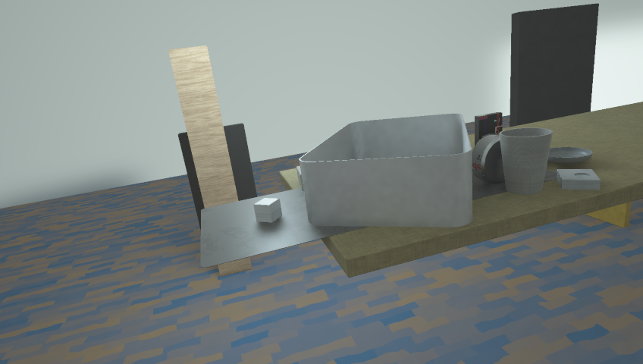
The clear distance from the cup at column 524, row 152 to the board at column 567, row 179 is 3 cm.
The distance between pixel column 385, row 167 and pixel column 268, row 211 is 22 cm.
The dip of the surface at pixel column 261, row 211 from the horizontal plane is 90 deg.
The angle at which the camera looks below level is 17 deg.
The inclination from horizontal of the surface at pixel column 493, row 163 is 90 deg.
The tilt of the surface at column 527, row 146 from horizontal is 83 deg.
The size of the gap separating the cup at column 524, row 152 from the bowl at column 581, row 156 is 11 cm.
